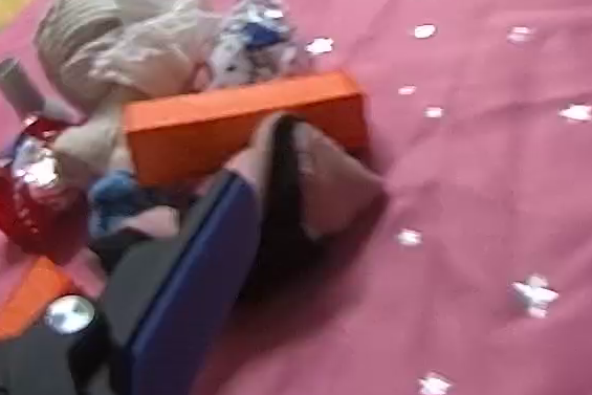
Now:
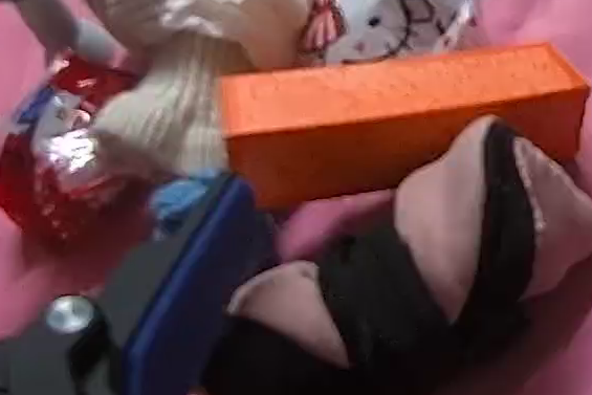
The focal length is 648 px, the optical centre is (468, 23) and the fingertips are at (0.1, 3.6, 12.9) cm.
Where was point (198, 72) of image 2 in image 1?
[120, 112]
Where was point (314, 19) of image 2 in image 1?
[196, 72]
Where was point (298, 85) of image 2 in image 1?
[170, 104]
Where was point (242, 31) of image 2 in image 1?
[145, 81]
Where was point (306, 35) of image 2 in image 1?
[191, 83]
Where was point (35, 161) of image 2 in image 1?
[14, 181]
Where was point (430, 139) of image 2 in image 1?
[248, 130]
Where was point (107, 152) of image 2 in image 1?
[62, 167]
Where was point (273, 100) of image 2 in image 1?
[153, 112]
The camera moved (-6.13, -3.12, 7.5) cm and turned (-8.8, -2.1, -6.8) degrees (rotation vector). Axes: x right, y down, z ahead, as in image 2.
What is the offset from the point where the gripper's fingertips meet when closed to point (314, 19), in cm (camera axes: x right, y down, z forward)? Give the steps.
Match in image 1: (196, 72)
Lens distortion: too large to triangulate
Estimated depth ≈ 19.0 cm
Right of the camera = (x − centre x) × depth / focal length = (314 − 468) × 19.0 / 648 = -4.5 cm
Down from the camera = (y − centre y) × depth / focal length = (19 − 23) × 19.0 / 648 = -0.1 cm
From the fingertips = (right, down, depth) − fingertips = (-4.5, -0.1, 19.0) − (0.1, 3.6, 12.9) = (-4.6, -3.7, 6.1) cm
Between the fingers? no
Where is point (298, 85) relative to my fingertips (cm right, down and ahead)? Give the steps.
Match in image 1: (170, 104)
Lens distortion: large, but it has little effect on this depth
Without the rotation = (170, 104) rotated by (8.8, 2.1, 6.8) degrees = (198, -30)
Parallax in y = -30 − 85 = -115 px
Pixels from centre = -30 − 23 = -53 px
Depth = (focal length × move down − pixels from centre × move ahead) / parallax = (648 × (-3.12) − (-53) × 7.5) / (-115) = (-2021.76 − (-397.5)) / (-115) = -1624.26 / (-115) = 14.1 cm
Right of the camera = (x − centre x) × depth / focal length = (298 − 468) × 14.1 / 648 = -3.7 cm
Down from the camera = (y − centre y) × depth / focal length = (85 − 23) × 14.1 / 648 = 1.3 cm
From the fingertips = (right, down, depth) − fingertips = (-3.7, 1.3, 14.1) − (0.1, 3.6, 12.9) = (-3.8, -2.3, 1.2) cm
Between the fingers? no
